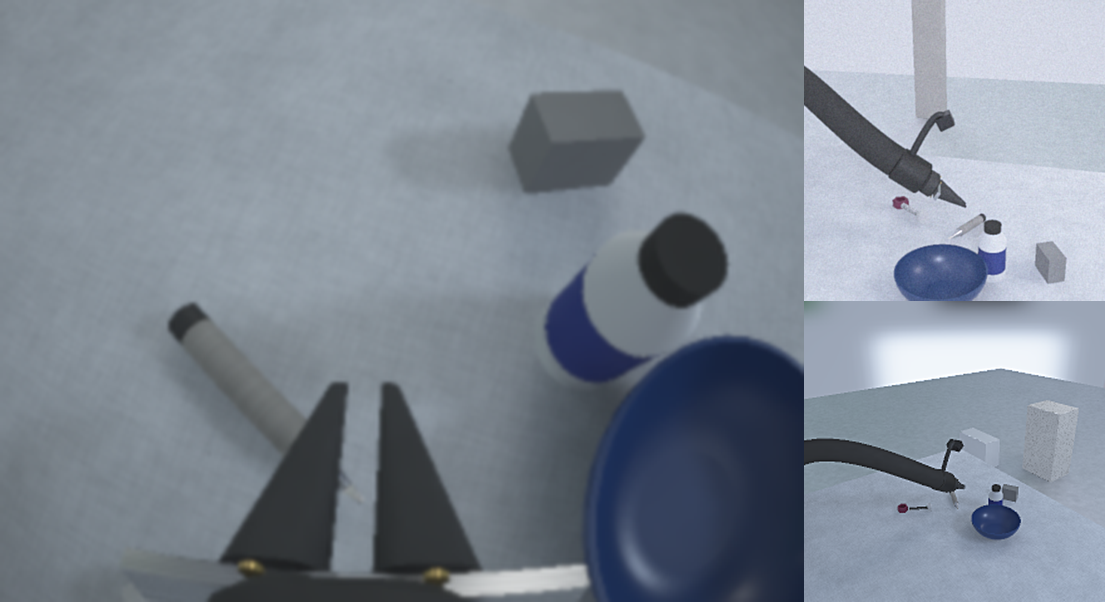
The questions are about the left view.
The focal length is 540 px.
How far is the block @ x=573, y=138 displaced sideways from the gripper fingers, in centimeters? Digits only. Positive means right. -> 9.2
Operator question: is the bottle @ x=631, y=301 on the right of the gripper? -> Yes
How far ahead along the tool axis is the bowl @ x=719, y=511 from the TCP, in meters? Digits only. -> 0.009
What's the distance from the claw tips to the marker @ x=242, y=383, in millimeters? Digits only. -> 80
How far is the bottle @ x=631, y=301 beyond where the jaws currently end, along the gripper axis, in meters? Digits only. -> 0.029
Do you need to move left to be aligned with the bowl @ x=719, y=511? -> No
